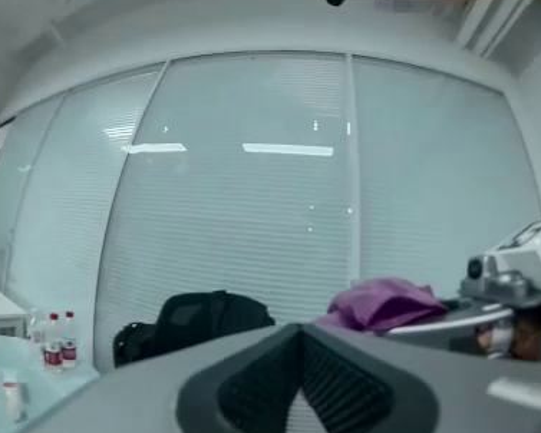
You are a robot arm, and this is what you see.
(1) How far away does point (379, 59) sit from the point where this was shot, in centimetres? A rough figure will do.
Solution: 100cm
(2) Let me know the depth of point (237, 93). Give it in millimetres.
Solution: 1053mm
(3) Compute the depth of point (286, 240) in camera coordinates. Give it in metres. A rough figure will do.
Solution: 0.82m
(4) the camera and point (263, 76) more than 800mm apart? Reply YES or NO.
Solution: YES
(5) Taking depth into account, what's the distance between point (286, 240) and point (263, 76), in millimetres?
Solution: 896mm
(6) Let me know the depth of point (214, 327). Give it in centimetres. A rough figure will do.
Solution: 56cm
